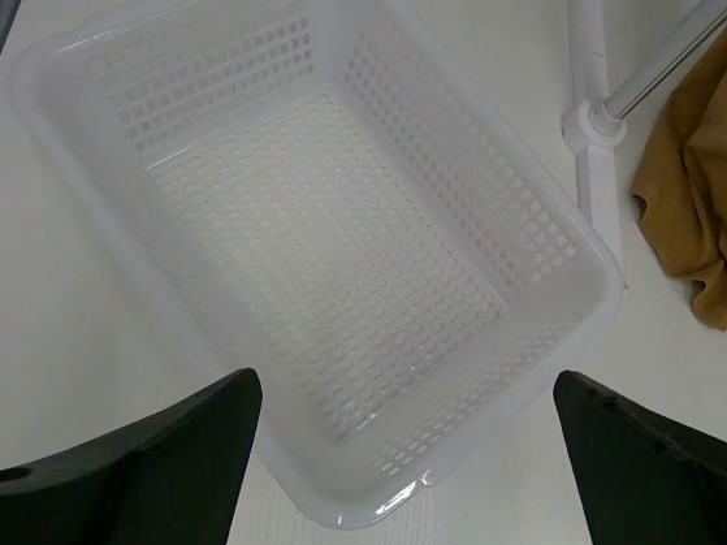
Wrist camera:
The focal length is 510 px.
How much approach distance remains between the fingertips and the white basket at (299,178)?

Approx. 11.1 in.

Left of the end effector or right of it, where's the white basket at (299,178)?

Left.

